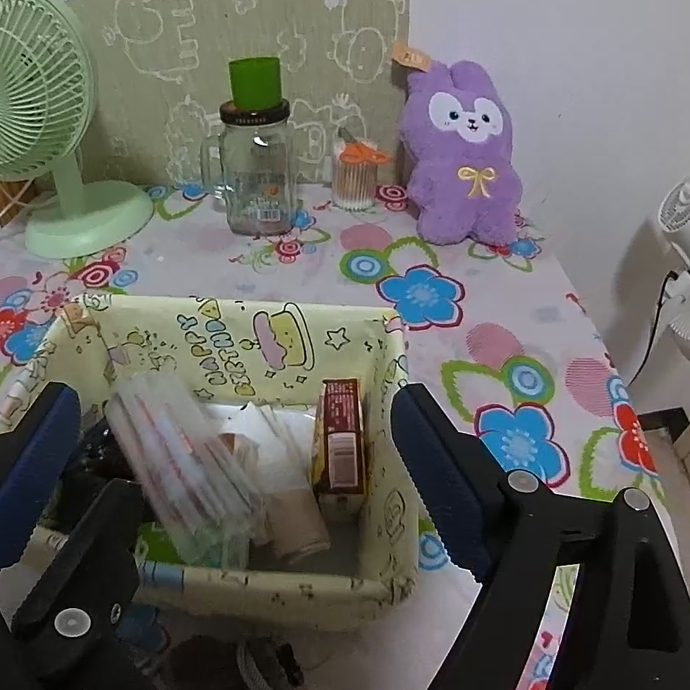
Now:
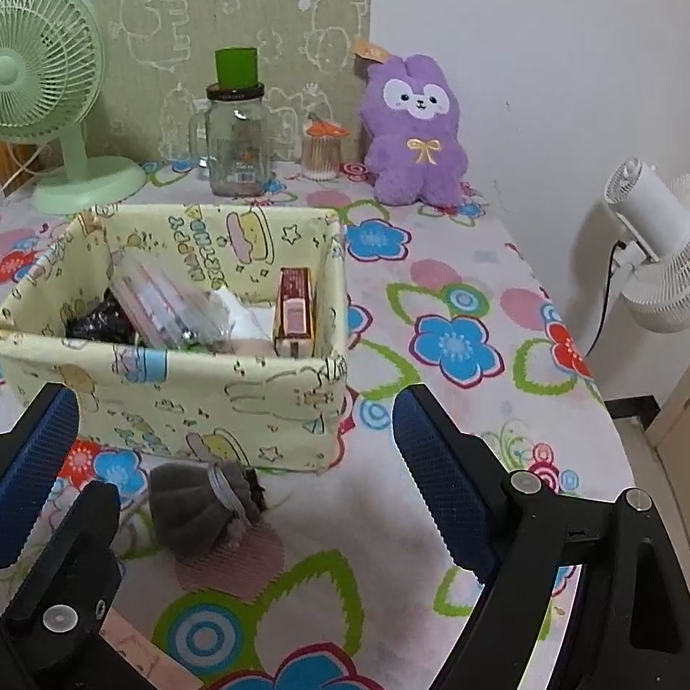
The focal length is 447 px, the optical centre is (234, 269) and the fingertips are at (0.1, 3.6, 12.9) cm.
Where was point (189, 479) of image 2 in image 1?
[215, 662]
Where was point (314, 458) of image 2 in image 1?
[357, 619]
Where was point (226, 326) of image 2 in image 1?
[256, 487]
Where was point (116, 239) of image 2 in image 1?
[113, 336]
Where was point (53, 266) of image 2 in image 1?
[36, 379]
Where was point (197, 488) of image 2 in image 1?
[223, 676]
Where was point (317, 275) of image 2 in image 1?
[368, 391]
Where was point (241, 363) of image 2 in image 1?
[281, 592]
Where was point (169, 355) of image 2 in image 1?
[187, 573]
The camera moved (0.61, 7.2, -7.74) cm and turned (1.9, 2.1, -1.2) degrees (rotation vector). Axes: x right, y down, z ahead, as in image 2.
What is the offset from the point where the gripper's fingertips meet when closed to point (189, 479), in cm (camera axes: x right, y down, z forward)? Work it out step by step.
In image 1: (215, 662)
Lens distortion: too large to triangulate
Depth by eye ≈ 21.1 cm
Right of the camera ≈ -2.3 cm
Down from the camera ≈ 10.8 cm
Offset = (right, down, depth) - fingertips = (-2.3, 10.8, 21.1) - (0.1, 3.6, 12.9) = (-2.4, 7.2, 8.2) cm
Would the fingertips close on that exact spot? no
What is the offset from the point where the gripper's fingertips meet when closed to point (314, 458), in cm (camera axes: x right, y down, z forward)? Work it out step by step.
In image 1: (357, 619)
Lens distortion: too large to triangulate
Depth by eye ≈ 22.9 cm
Right of the camera ≈ 4.4 cm
Down from the camera ≈ 10.4 cm
Offset = (right, down, depth) - fingertips = (4.4, 10.4, 22.9) - (0.1, 3.6, 12.9) = (4.3, 6.8, 10.0) cm
Would the fingertips close on that exact spot? no
